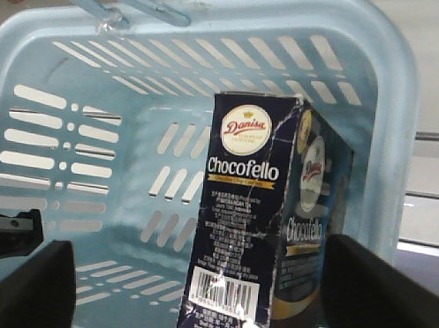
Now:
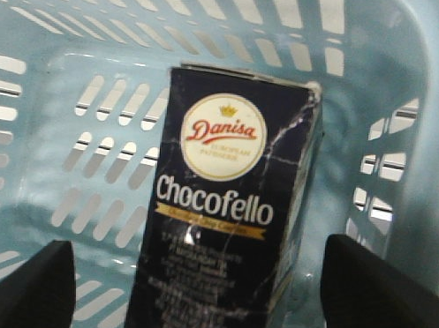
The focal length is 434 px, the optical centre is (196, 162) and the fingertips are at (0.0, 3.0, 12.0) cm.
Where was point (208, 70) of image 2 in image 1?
[236, 94]
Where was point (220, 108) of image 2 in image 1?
[243, 113]
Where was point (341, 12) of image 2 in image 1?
[334, 55]
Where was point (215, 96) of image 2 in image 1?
[240, 107]
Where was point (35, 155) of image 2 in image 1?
[128, 187]
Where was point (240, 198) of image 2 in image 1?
[256, 164]
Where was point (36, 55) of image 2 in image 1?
[129, 111]
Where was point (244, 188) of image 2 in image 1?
[259, 158]
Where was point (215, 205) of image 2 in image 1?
[242, 170]
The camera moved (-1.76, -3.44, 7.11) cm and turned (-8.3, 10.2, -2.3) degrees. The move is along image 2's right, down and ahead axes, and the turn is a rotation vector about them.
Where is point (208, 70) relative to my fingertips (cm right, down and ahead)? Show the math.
In image 1: (236, 94)
Lens distortion: small
Without the rotation = (236, 94) rotated by (8.3, -10.2, 2.3) degrees = (163, 28)
Disparity in x = 163 - 208 = -45 px
Pixels from centre = 163 - 196 = -33 px
Depth = (focal length * move right - pixels from centre * move ahead) / disparity = (434 * (-1.76) - (-33) * 7.11) / (-45) = (-763.84 - (-234.63)) / (-45) = -529.21 / (-45) = 11.8 cm
Right of the camera = (x - centre x) * depth / focal length = (208 - 196) * 11.8 / 434 = 0.3 cm
Down from the camera = (y - centre y) * depth / focal length = (70 - 162) * 11.8 / 434 = -2.5 cm
From the fingertips = (right, down, depth) - fingertips = (0.3, -2.5, 11.8) - (0.0, 3.0, 12.0) = (0.3, -5.5, -0.2) cm
Is that point where the fingertips would close? no
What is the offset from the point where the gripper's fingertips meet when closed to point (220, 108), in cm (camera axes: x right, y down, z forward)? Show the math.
In image 1: (243, 113)
Lens distortion: small
Without the rotation = (243, 113) rotated by (8.3, -10.2, 2.3) degrees = (169, 48)
Disparity in y = 48 - 108 = -60 px
Pixels from centre = 48 - 162 = -114 px
Depth = (focal length * move down - pixels from centre * move ahead) / disparity = (434 * (-3.44) - (-114) * 7.11) / (-60) = (-1492.96 - (-810.54)) / (-60) = -682.42 / (-60) = 11.4 cm
Right of the camera = (x - centre x) * depth / focal length = (220 - 196) * 11.4 / 434 = 0.6 cm
Down from the camera = (y - centre y) * depth / focal length = (108 - 162) * 11.4 / 434 = -1.4 cm
From the fingertips = (right, down, depth) - fingertips = (0.6, -1.4, 11.4) - (0.0, 3.0, 12.0) = (0.6, -4.4, -0.6) cm
Is that point where the fingertips would close? no
